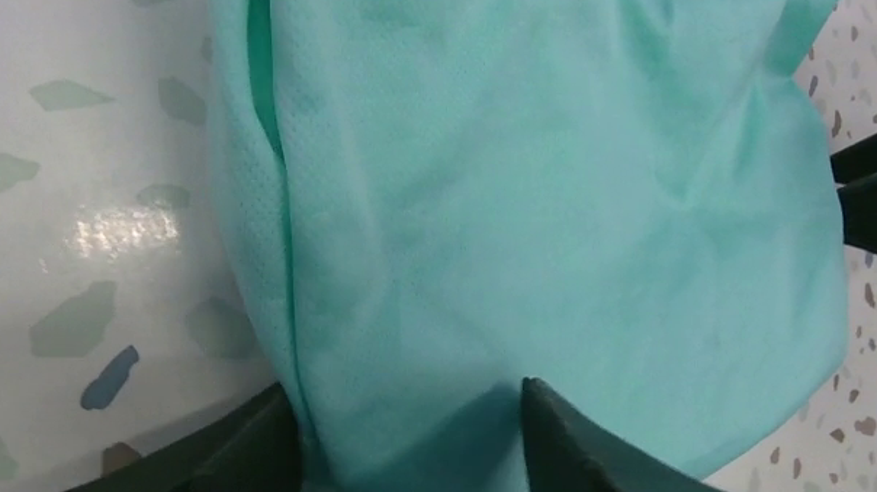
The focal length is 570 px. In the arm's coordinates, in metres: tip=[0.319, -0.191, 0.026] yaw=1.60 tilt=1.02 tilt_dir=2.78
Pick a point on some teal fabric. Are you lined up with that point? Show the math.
Teal fabric: pixel (506, 161)
Going straight down, the gripper lands at: (415, 389)
Offset right in the image: about 0.024 m
Offset up in the image: about 0.062 m
Image right, in the arm's axes = (cos(yaw), sin(yaw)) = (cos(1.60), sin(1.60)) = (-0.029, 1.000)
Image up, in the arm's axes = (-sin(yaw), cos(yaw)) = (-1.000, -0.029)
Move = offset right * image right + offset up * image up = 0.024 * (-0.029, 1.000) + 0.062 * (-1.000, -0.029) = (-0.063, 0.022) m
New position = tip + move = (0.319, -0.191) + (-0.063, 0.022) = (0.256, -0.169) m
Distance to move = sqrt((-0.063)^2 + 0.022^2) = 0.067 m
Lined up (within 0.02 m)? 0.067 >= 0.02, so no
